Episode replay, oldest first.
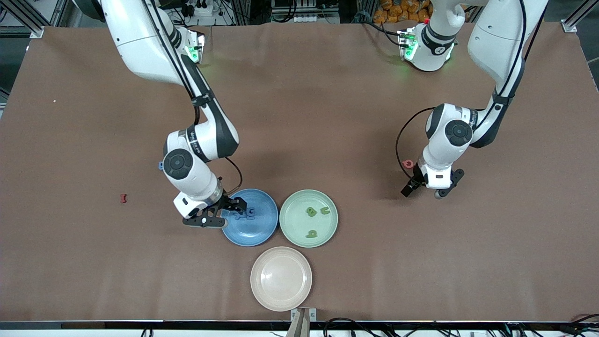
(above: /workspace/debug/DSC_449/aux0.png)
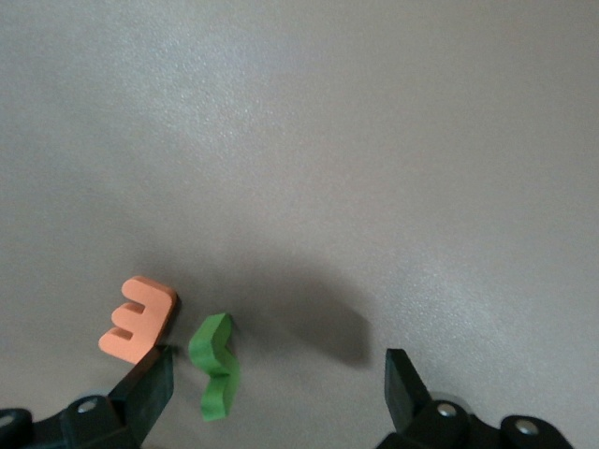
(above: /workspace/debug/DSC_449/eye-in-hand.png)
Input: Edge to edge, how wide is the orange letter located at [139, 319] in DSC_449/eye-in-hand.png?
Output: It measures about 0.022 m.
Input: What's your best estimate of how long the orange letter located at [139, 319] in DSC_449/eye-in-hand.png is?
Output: close to 0.034 m
